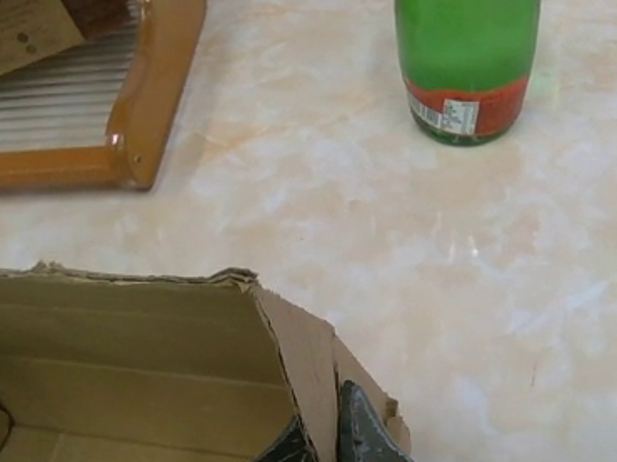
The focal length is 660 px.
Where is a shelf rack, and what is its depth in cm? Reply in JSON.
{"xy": [164, 22], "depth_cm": 37.6}
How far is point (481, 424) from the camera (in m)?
0.262
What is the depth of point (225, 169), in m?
0.361
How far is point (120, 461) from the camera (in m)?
0.278
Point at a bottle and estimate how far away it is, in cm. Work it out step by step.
Location: (467, 5)
Opposite edges: (396, 25), (537, 25)
Size in the image = 537 - 396 = 141 px
Real size: about 6.6 cm
Depth = focal length * real size / size in the image = 660 * 6.6 / 141 = 30.9 cm
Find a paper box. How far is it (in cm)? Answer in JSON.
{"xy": [72, 391], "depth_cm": 25.8}
